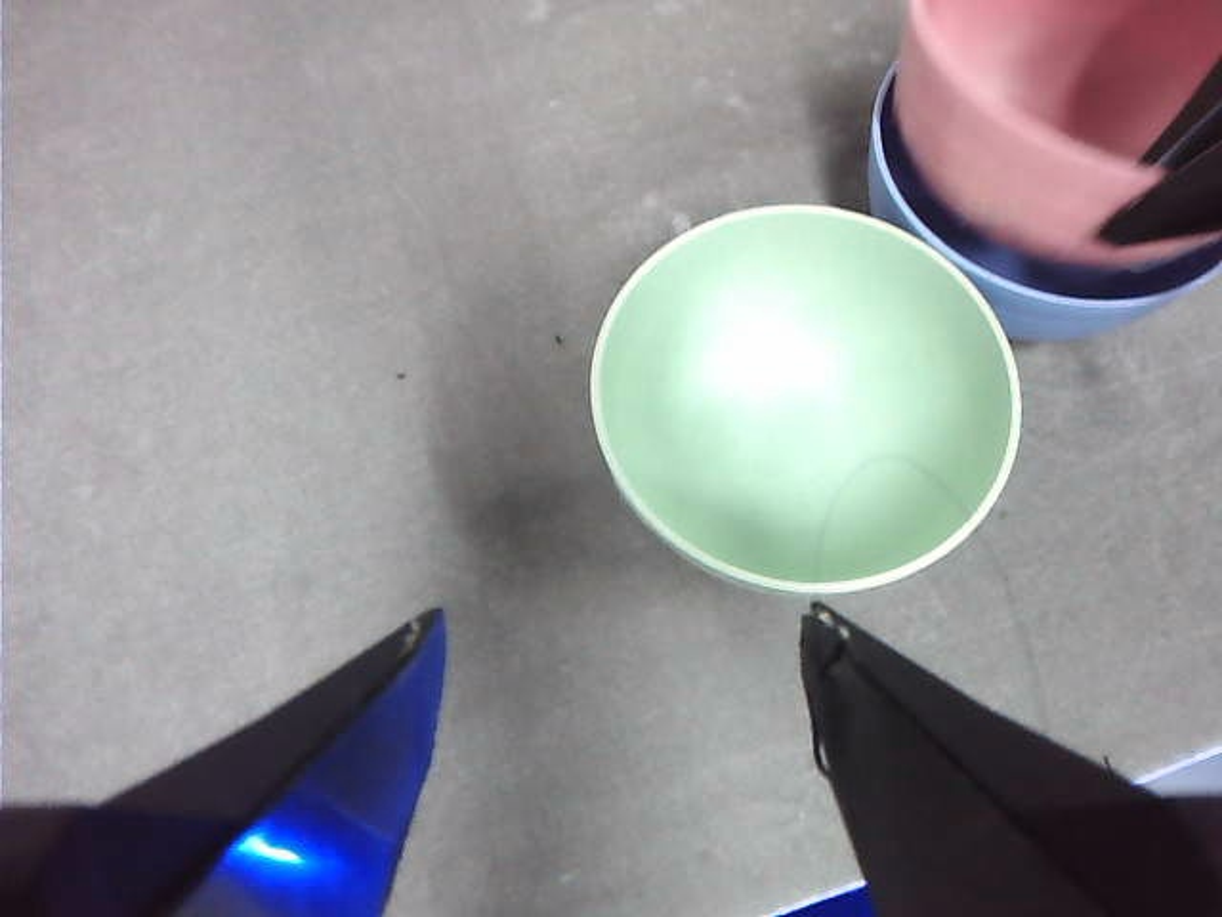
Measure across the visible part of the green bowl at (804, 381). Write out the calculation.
Real size ~ 14.9 cm
Edge pixels: (592, 400), (1018, 400)
Apparent size = 1018 - 592 = 426 px
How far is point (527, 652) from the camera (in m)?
0.352
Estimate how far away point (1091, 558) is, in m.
0.356
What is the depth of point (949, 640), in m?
0.346
